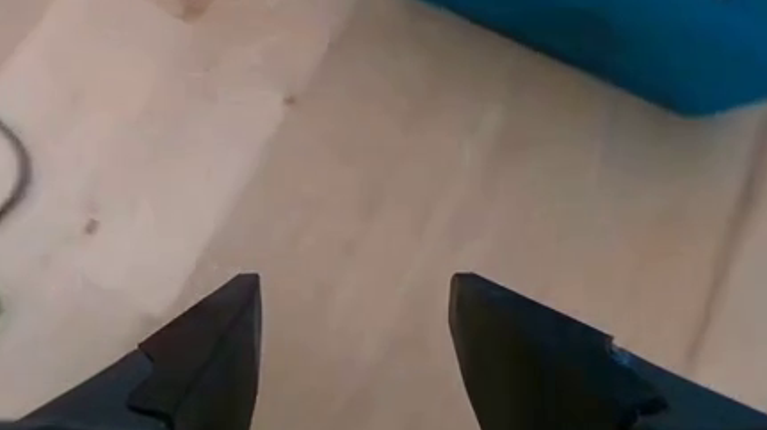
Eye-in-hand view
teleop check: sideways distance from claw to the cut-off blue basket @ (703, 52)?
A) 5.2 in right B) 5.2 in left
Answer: A
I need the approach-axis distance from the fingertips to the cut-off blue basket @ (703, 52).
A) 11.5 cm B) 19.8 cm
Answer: A
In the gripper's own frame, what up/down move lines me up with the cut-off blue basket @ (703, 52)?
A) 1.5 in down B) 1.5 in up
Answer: B
